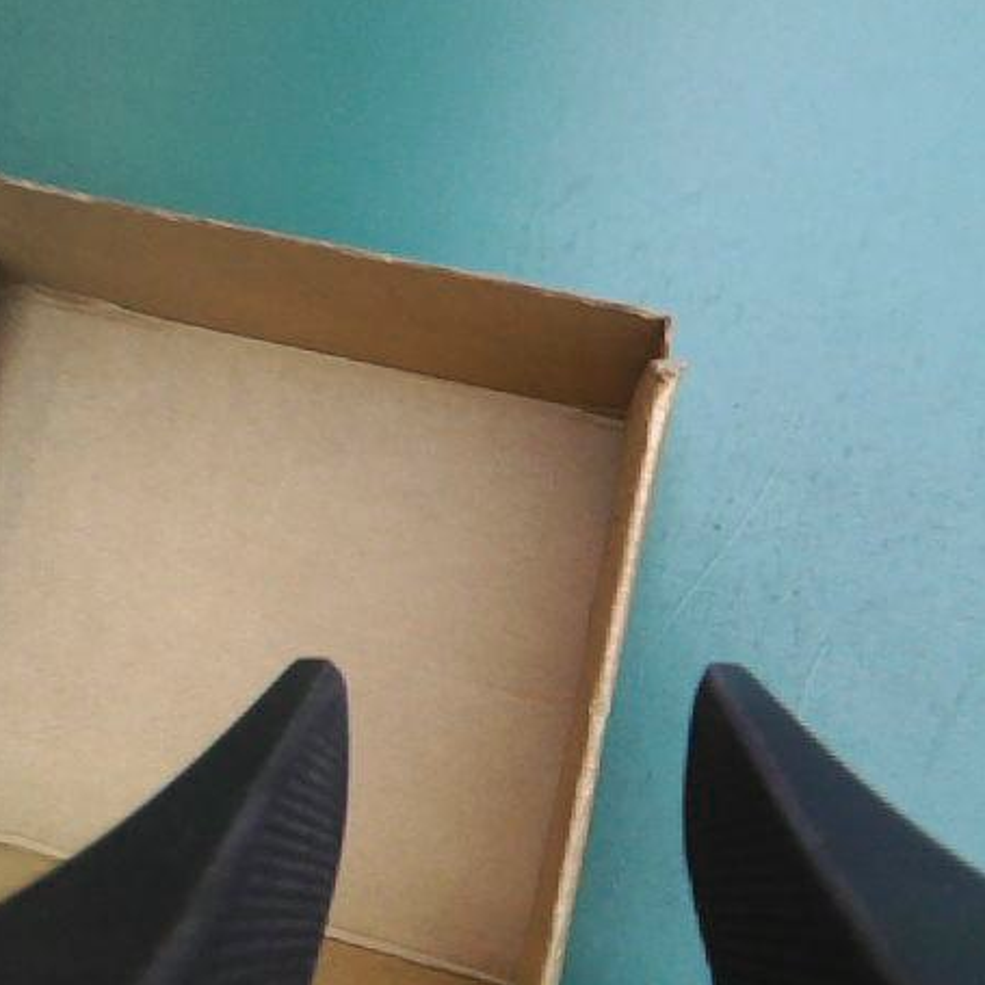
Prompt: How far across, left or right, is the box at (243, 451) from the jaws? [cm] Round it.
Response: left 9

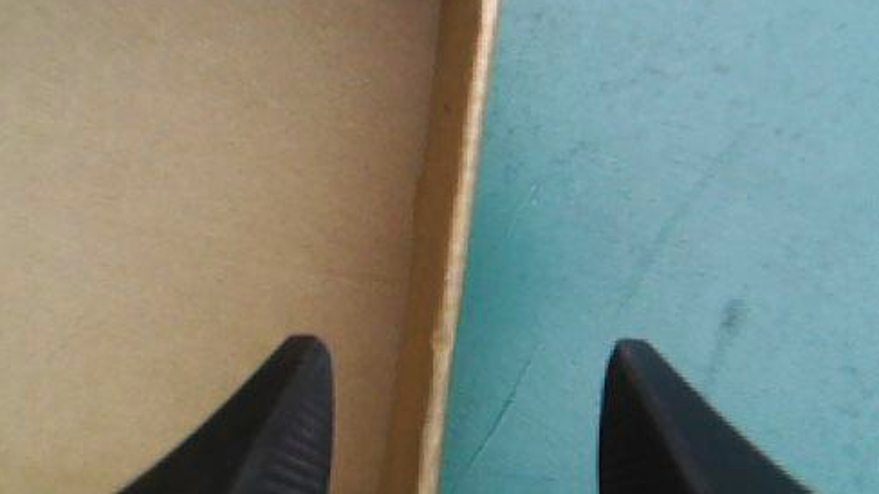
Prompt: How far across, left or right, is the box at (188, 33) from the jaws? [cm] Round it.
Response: left 8

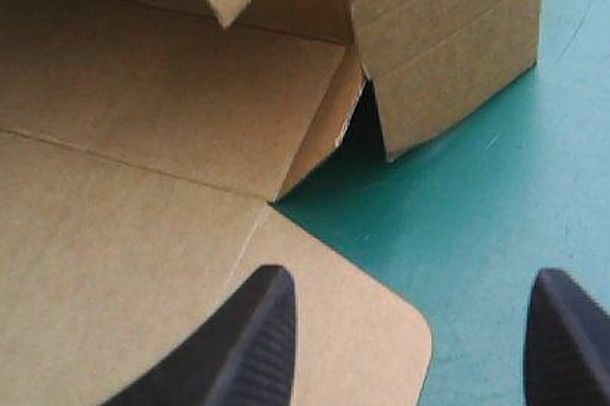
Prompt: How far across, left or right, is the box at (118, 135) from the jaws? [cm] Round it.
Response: left 15

